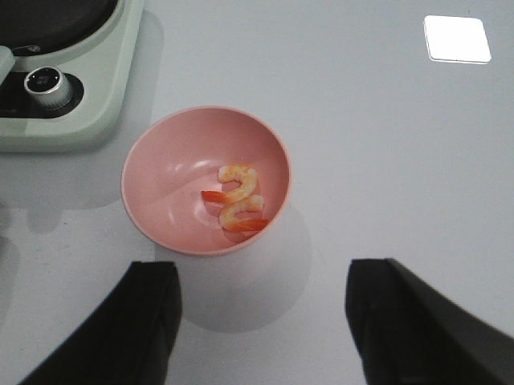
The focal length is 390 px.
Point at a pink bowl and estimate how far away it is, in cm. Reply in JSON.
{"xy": [175, 160], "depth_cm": 36.2}
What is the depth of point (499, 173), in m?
0.385
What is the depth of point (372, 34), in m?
0.475
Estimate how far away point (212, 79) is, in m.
0.442
